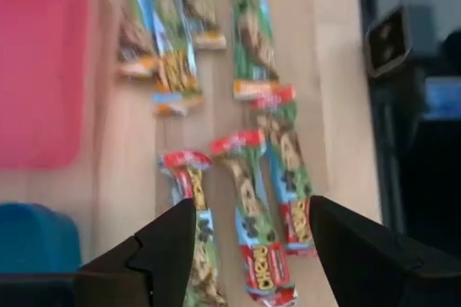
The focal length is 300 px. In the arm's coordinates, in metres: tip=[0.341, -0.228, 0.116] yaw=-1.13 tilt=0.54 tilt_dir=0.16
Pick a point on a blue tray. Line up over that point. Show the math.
Blue tray: pixel (13, 237)
Spot straight below the gripper: (212, 206)
Gap right in the picture ≈ -0.143 m
Gap up in the picture ≈ -0.021 m
Picture right, in the arm's axes = (cos(yaw), sin(yaw)) = (cos(-1.13), sin(-1.13)) = (0.427, -0.904)
Picture up, in the arm's axes = (-sin(yaw), cos(yaw)) = (0.904, 0.427)
Move = gap right × picture right + gap up × picture up = -0.143 × (0.427, -0.904) + (-0.021) × (0.904, 0.427) = (-0.080, 0.120) m
Goal = tip + move = (0.341, -0.228) + (-0.080, 0.120) = (0.261, -0.108) m
Length of the move = √((-0.080)² + 0.120²) = 0.144 m
Lined up already (within 0.02 m)? 0.144 ≥ 0.02, so no
